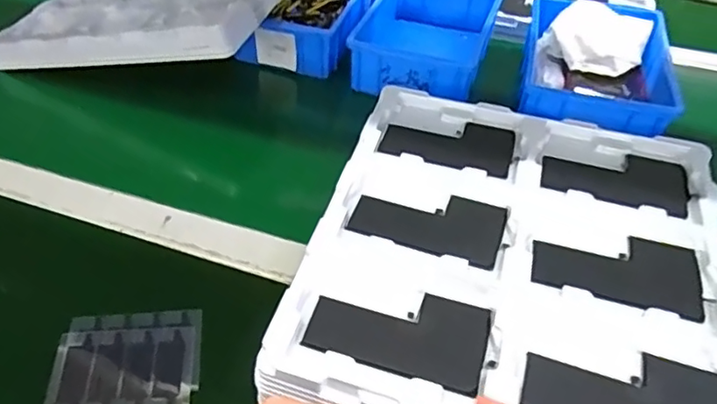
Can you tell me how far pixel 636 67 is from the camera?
616mm

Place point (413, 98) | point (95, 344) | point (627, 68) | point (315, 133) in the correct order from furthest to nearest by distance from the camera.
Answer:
point (315, 133)
point (627, 68)
point (413, 98)
point (95, 344)

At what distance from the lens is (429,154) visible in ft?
1.614

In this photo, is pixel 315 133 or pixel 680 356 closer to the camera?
pixel 680 356

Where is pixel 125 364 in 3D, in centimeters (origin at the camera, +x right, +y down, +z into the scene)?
(-15.9, 11.0, 38.2)

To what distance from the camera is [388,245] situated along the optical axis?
41.5 centimetres

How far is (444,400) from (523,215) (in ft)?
0.541

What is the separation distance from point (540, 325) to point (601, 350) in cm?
3.7

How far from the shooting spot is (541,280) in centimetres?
40.0

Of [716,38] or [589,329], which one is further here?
[716,38]

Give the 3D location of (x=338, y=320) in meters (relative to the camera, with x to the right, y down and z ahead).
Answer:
(-0.014, 0.075, 0.370)

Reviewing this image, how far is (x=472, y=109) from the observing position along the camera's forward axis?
54.3cm

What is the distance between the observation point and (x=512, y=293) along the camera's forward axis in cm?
39.0

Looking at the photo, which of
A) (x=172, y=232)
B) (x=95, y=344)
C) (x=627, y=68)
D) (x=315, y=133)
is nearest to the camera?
(x=95, y=344)

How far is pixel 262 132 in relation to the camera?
67.6cm

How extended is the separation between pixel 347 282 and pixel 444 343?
0.074 metres

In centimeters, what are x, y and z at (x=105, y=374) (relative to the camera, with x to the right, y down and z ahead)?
(-17.0, 11.6, 37.5)

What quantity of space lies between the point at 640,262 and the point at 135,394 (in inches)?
14.01

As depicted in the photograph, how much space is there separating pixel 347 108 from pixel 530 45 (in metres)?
0.209

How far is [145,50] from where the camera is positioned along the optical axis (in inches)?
21.34

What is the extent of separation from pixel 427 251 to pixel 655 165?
223 millimetres

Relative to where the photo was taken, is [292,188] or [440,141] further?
[292,188]

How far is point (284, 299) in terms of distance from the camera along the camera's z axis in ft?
1.207
